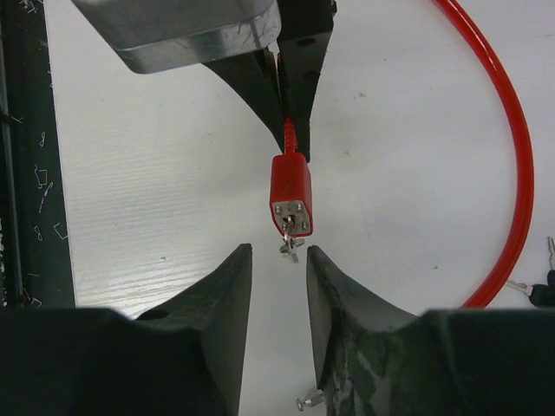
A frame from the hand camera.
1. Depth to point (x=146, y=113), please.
The photo places point (x=146, y=113) at a depth of 0.285 m.
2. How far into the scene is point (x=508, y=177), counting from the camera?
Along the camera's viewing axis, point (x=508, y=177) is 0.330 m out.
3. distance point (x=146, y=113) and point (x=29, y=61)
Point (x=29, y=61) lies at a distance from point (x=146, y=113) of about 0.115 m.
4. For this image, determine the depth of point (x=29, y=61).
From the lens, point (x=29, y=61) is about 0.292 m away.
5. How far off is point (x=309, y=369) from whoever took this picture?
The photo places point (x=309, y=369) at a depth of 0.261 m.
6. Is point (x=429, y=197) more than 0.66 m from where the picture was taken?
no
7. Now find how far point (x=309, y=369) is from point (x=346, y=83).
The 3D distance between point (x=346, y=83) and point (x=309, y=369) comes to 0.254 m.
